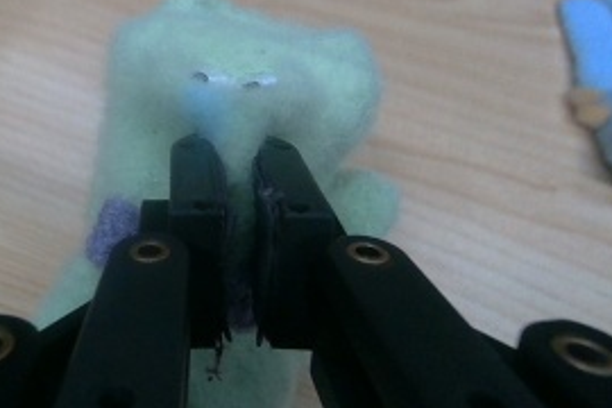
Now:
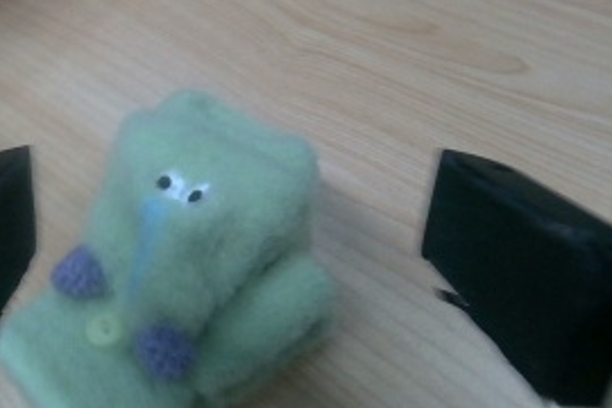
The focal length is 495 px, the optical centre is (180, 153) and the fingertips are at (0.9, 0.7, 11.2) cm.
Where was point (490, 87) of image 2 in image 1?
[434, 14]
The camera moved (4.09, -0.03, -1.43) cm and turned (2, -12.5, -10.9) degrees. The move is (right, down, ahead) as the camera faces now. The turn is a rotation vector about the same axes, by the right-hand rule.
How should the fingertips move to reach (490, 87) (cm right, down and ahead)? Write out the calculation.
Same point in image 1: (434, 14)
Lens distortion: small
With the camera's turn undone = (434, 14) rotated by (-2, 12.5, 10.9) degrees = (612, 81)
Shift in x = 612 - 490 = 122 px
Pixels from centre = 612 - 180 = 432 px
Depth = (focal length * move right - pixels from centre * move ahead) / shift = (495 * 4.09 - 432 * (-1.43)) / 122 = (2024.55 - (-617.76)) / 122 = 2642.31 / 122 = 21.7 cm
Right of the camera: about 13.8 cm
Down from the camera: about -2.9 cm
From the fingertips = (right, down, depth) - fingertips = (13.8, -2.9, 21.7) - (0.9, 0.7, 11.2) = (12.9, -3.6, 10.5) cm
Between the fingers? no
